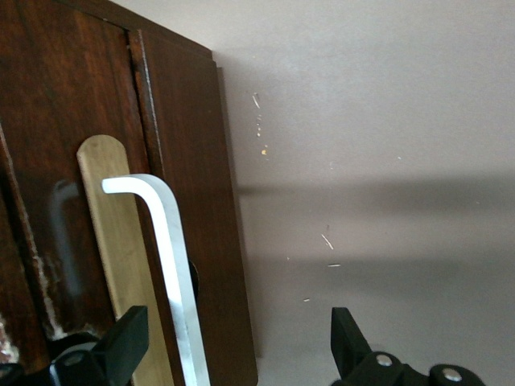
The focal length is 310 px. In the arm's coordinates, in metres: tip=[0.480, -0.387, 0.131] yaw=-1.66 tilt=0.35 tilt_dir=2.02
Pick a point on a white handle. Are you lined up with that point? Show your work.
White handle: pixel (150, 188)
Going straight down, the gripper lands at: (293, 224)
Error right in the image ≈ -0.036 m
Error up in the image ≈ 0.070 m
Image right, in the arm's axes = (cos(yaw), sin(yaw)) = (cos(-1.66), sin(-1.66)) = (-0.089, -0.996)
Image up, in the arm's axes = (-sin(yaw), cos(yaw)) = (0.996, -0.089)
Move = error right × image right + error up × image up = -0.036 × (-0.089, -0.996) + 0.070 × (0.996, -0.089) = (0.073, 0.030) m
New position = tip + move = (0.480, -0.387) + (0.073, 0.030) = (0.553, -0.357) m
Length of the move = √(0.073² + 0.030²) = 0.079 m
Lined up (within 0.02 m)? 0.079 ≥ 0.02, so no
